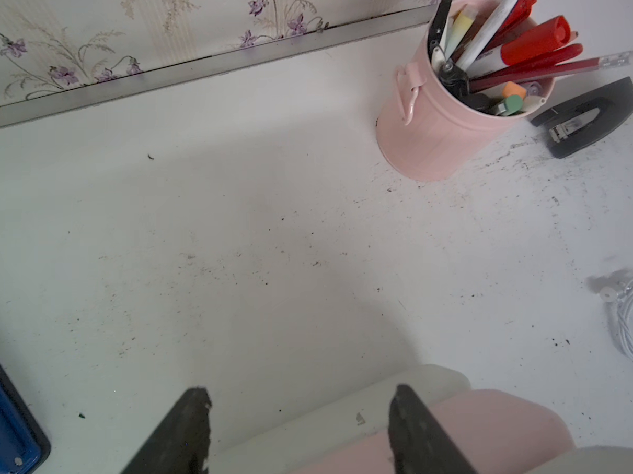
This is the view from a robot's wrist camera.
[INFO] pink cup (x, y): 445,133
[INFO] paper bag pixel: not in the image
[INFO] pixel of the black stapler: 585,118
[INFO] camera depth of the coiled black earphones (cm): no coiled black earphones in this image
